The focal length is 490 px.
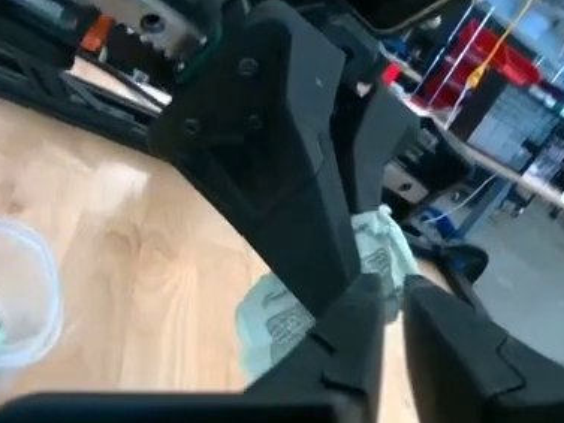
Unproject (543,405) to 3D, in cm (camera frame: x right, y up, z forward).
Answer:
(2.5, -1.9, 4.4)

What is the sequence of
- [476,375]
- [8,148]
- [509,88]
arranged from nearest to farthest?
[476,375] → [8,148] → [509,88]

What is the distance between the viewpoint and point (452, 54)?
15.442ft

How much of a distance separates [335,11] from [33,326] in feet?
0.78

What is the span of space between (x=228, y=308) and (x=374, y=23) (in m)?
0.26

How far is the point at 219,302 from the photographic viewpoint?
382mm

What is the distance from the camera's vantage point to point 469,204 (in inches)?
121.52

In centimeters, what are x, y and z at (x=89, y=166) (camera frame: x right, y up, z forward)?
(-16.7, 3.9, 44.6)

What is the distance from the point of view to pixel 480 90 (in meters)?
2.31

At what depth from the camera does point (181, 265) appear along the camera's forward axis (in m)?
0.40

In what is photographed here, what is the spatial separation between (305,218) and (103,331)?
231 millimetres

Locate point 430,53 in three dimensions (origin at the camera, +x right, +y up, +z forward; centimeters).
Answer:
(149.7, 160.2, 472.1)

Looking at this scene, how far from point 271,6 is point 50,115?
41.2cm

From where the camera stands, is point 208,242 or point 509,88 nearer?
point 208,242

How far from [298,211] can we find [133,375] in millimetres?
215

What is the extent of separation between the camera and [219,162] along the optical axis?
142 millimetres

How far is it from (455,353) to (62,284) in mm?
305

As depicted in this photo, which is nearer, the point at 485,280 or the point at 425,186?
the point at 425,186

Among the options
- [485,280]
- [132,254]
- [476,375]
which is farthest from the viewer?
[485,280]

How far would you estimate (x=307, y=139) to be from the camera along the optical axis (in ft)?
0.41

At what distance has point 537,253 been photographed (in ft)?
13.65

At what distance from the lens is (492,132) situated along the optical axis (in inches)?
93.11

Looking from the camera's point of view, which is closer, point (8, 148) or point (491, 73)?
point (8, 148)
